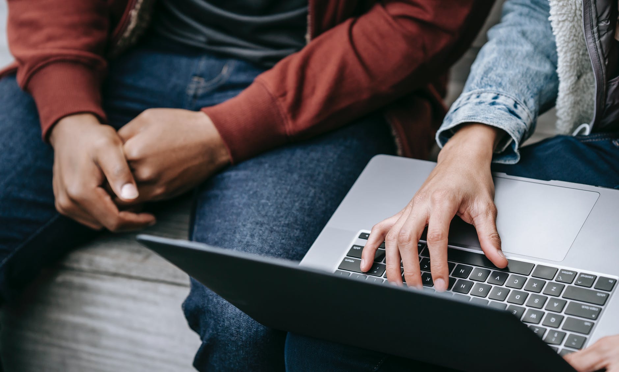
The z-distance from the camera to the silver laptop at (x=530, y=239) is 0.697 metres.
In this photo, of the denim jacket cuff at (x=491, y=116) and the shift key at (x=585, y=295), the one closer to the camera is the shift key.
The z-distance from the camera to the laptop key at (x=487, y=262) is 0.679 metres.
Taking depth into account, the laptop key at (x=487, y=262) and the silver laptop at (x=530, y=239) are 0.057 metres apart.
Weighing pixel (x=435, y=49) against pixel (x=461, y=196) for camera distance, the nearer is pixel (x=461, y=196).
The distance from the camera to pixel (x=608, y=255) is 0.657 metres.
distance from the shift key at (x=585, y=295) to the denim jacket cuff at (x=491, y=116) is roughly 0.253 metres
